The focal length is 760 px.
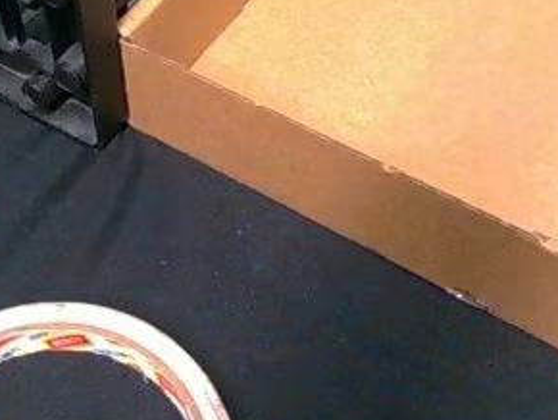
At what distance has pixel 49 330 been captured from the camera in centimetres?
19.4

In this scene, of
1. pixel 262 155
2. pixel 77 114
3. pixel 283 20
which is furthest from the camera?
pixel 283 20

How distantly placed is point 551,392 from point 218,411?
0.086 m

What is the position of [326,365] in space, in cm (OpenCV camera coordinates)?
(1.2, 4.1, 20.0)

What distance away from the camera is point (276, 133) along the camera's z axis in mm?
207

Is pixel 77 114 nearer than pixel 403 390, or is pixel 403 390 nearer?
pixel 403 390

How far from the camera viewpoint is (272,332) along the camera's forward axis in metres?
0.204

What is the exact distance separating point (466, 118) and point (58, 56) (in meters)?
0.130

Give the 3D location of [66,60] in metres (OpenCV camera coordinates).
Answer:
(-0.061, -0.043, 0.215)

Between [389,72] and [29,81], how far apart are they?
11.9 centimetres

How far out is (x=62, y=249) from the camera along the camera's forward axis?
0.703 feet

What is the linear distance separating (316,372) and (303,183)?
0.053 m

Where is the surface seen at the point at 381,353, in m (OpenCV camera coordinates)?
(0.027, 0.038, 0.204)

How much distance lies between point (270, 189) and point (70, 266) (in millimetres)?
63

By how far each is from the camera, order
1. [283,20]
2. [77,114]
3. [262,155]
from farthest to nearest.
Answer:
[283,20]
[77,114]
[262,155]

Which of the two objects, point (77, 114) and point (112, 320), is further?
point (77, 114)

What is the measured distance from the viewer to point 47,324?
19.4 centimetres

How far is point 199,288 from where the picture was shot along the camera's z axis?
211 millimetres

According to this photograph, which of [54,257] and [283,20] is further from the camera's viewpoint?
[283,20]

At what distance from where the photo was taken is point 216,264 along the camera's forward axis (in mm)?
215

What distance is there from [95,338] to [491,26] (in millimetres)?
179

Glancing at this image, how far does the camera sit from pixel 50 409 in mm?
187

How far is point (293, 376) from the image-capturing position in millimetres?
198
